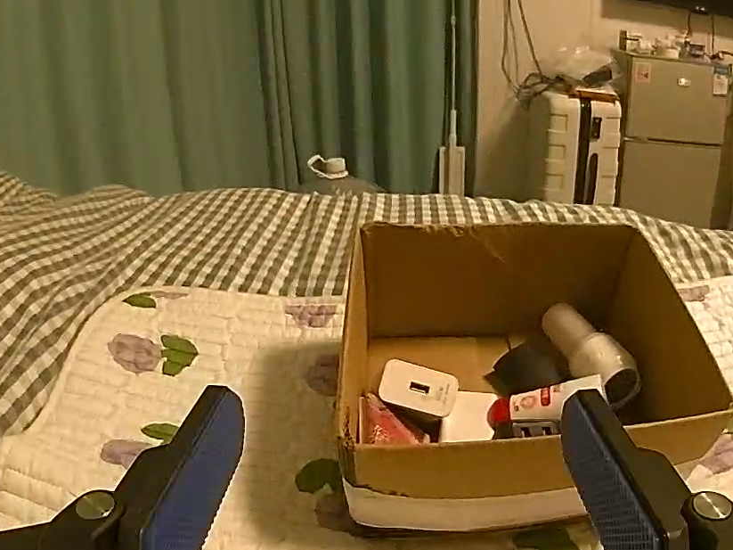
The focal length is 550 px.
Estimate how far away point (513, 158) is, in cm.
228.1
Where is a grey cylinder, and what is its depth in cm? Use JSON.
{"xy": [589, 343], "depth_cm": 37.8}
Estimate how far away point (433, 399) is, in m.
0.339
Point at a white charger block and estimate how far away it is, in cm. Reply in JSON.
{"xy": [417, 387], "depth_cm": 34.0}
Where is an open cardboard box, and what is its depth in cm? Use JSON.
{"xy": [510, 463], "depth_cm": 25.3}
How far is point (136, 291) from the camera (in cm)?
46.0
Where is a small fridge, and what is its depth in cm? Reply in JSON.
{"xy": [671, 142], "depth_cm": 177.6}
